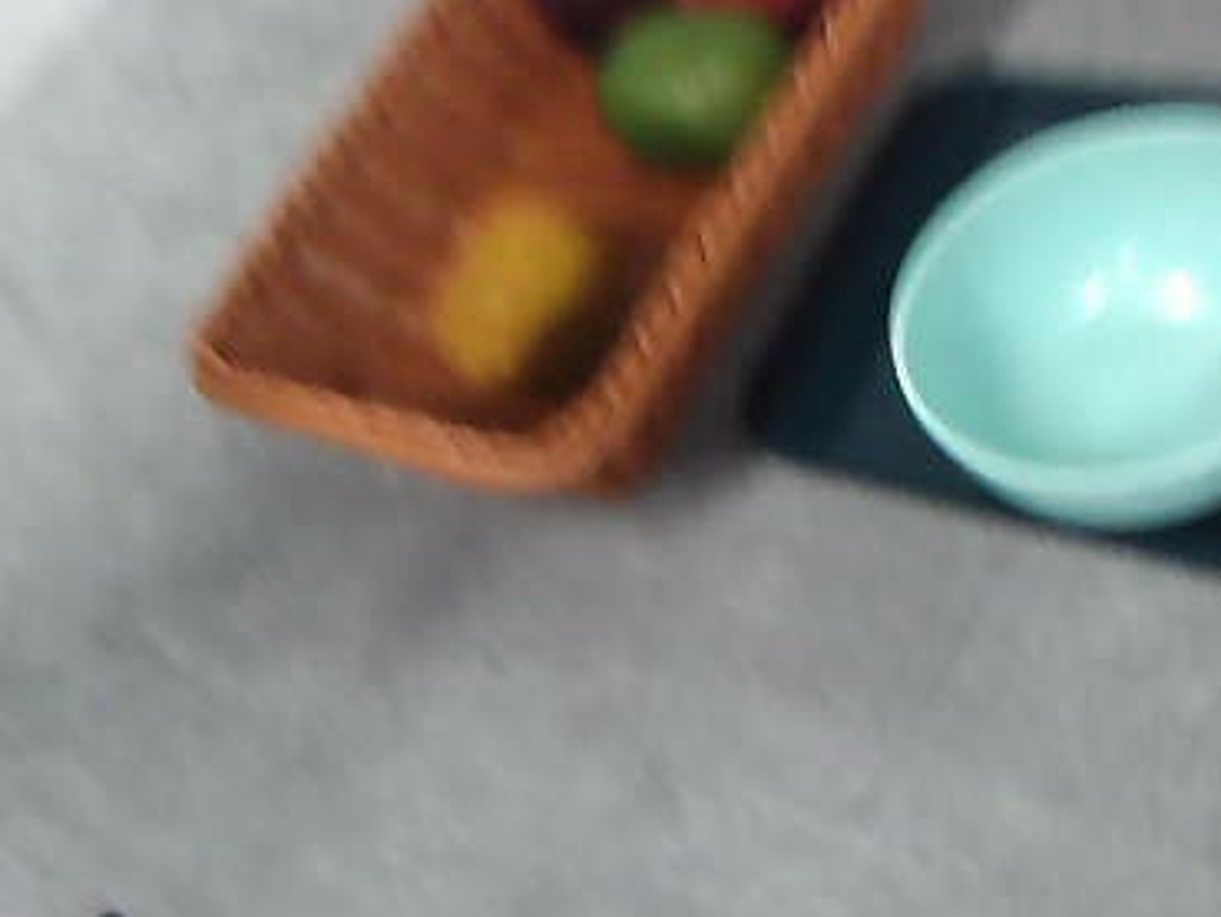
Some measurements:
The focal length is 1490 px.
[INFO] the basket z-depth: 56.5 cm
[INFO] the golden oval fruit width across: 6.3 cm
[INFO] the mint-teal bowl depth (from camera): 43.8 cm
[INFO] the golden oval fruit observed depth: 48.1 cm
